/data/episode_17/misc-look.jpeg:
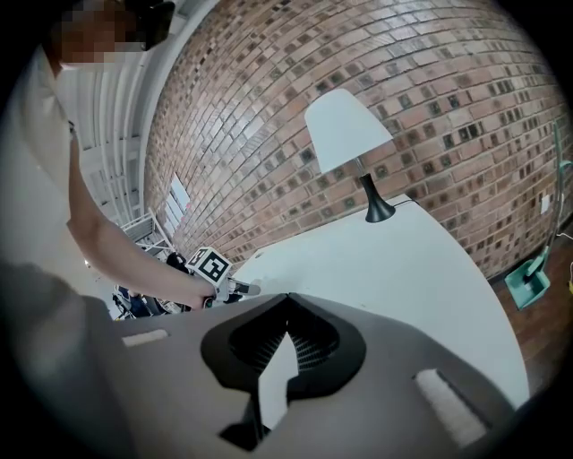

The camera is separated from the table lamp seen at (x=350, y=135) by 24.2 cm.
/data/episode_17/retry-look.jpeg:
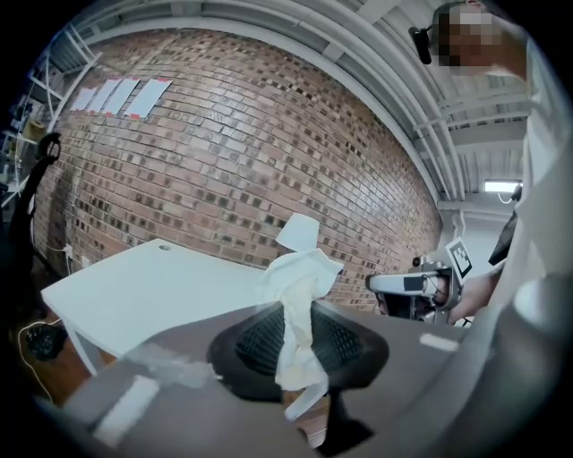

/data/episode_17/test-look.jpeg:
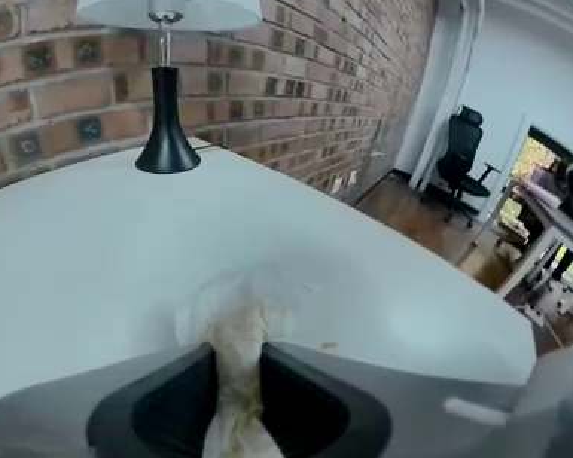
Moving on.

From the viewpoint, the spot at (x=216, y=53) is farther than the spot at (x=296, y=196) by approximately 6.3 cm.
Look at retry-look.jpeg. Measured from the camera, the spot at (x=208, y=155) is 57.1 cm away.
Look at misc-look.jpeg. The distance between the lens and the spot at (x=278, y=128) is 47.0 cm.
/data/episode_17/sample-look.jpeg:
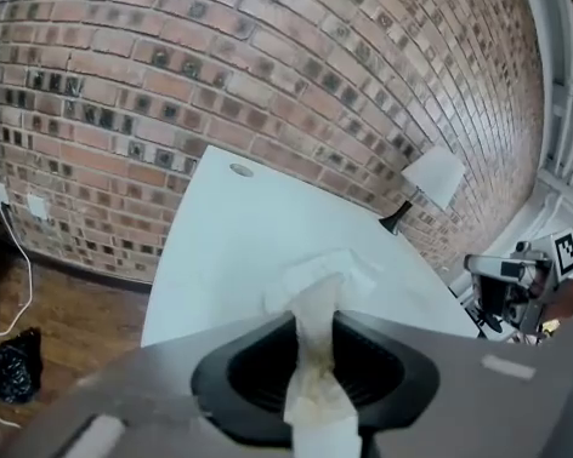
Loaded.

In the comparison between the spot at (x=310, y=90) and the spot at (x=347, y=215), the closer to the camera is the spot at (x=310, y=90).
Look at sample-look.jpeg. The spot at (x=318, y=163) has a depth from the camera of 53.7 cm.
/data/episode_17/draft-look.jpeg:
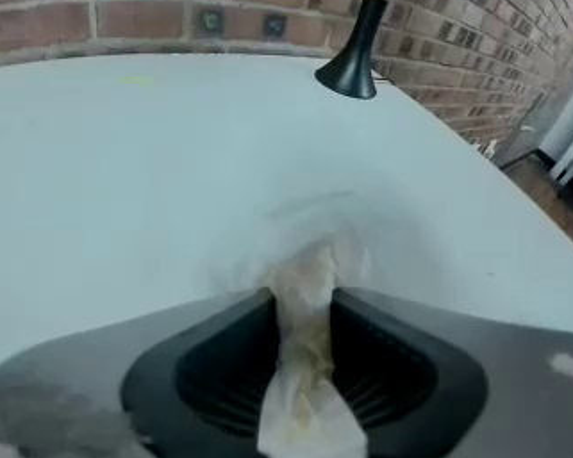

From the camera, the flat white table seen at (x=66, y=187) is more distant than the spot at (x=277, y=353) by 4.0 cm.
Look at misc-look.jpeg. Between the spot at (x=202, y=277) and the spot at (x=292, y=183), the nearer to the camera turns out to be the spot at (x=202, y=277).
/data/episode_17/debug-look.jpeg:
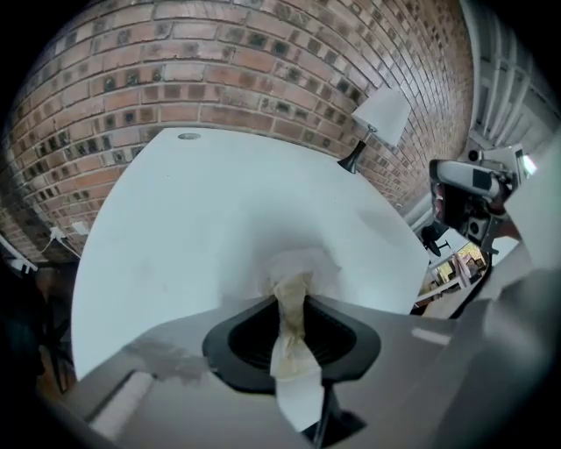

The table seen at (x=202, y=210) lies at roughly 14.1 cm from the camera.
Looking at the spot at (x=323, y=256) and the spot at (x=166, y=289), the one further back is the spot at (x=323, y=256).
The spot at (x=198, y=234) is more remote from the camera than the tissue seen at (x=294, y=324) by 2.6 cm.
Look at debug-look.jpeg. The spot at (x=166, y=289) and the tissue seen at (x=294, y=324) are 10.8 cm apart.
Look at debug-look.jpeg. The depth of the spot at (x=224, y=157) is 23.1 cm.
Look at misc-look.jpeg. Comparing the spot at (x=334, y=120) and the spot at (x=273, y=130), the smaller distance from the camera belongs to the spot at (x=334, y=120).
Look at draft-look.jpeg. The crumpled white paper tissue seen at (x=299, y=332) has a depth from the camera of 10.9 cm.
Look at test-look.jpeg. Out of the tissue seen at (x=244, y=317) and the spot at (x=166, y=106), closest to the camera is the tissue seen at (x=244, y=317).
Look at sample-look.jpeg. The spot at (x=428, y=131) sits 51.5 cm from the camera.
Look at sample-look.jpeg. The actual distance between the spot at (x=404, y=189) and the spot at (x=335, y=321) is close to 79.9 cm.
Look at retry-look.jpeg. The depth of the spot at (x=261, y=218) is 71.6 cm.
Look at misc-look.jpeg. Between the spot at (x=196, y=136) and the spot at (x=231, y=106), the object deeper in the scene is the spot at (x=196, y=136).
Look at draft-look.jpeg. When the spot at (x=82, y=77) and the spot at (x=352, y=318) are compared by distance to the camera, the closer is the spot at (x=352, y=318).
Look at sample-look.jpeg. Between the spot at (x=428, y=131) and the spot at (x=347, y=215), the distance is 47.1 cm.
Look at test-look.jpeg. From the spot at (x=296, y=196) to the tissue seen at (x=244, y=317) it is 20.1 cm.
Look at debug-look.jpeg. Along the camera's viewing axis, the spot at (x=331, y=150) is 54.7 cm out.
